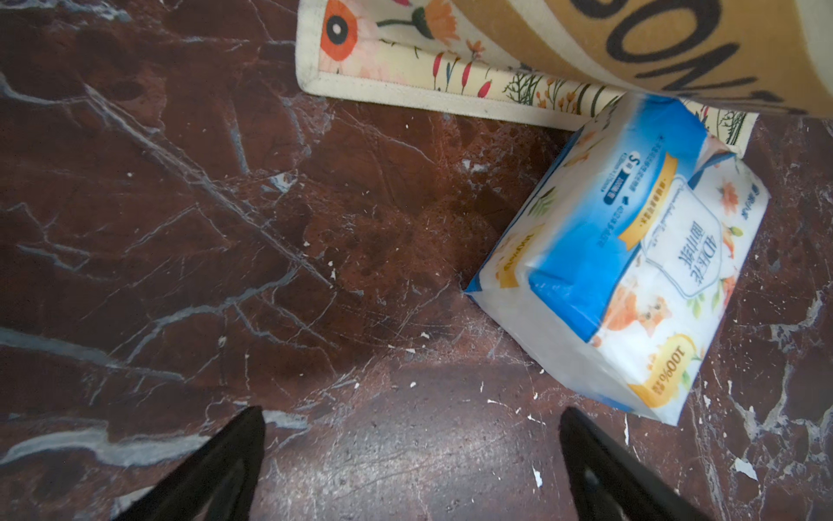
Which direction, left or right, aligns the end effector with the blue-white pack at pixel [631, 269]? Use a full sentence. Relative to the gripper, the blue-white pack at pixel [631, 269] is on the right.
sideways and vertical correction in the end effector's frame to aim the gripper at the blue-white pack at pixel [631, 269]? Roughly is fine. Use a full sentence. The sideways and vertical offset from the gripper's axis to the blue-white pack at pixel [631, 269] is 9 cm right and 3 cm up.
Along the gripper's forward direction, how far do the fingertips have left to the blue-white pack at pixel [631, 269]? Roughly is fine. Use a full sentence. The approach depth from the fingertips to the blue-white pack at pixel [631, 269] is about 4 cm.
